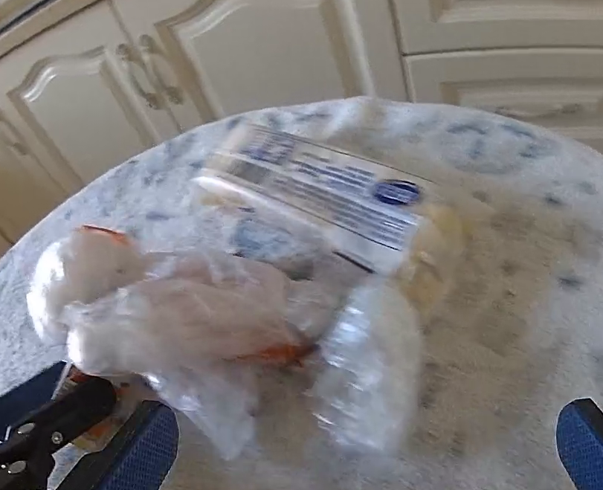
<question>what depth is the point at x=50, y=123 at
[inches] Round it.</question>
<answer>31</answer>
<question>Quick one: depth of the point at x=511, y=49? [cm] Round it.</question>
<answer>54</answer>
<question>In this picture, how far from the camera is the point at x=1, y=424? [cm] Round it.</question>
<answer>13</answer>
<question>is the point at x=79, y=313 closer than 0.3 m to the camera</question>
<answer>yes</answer>
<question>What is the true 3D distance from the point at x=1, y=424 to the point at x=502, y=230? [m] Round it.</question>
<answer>0.21</answer>
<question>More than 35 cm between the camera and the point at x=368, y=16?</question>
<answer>yes</answer>
